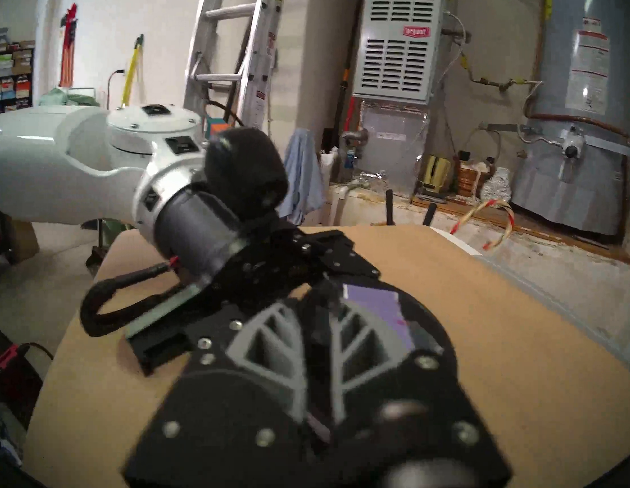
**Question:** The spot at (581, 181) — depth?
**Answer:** Approximately 1.010 m.

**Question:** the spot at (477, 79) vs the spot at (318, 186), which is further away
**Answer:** The spot at (477, 79).

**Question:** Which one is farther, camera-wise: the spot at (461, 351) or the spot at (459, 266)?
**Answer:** The spot at (459, 266).

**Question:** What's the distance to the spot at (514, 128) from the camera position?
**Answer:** Approximately 1.384 m.

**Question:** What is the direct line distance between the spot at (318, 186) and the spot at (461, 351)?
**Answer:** Approximately 1.063 m.

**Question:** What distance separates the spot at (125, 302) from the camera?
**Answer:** Approximately 0.222 m.

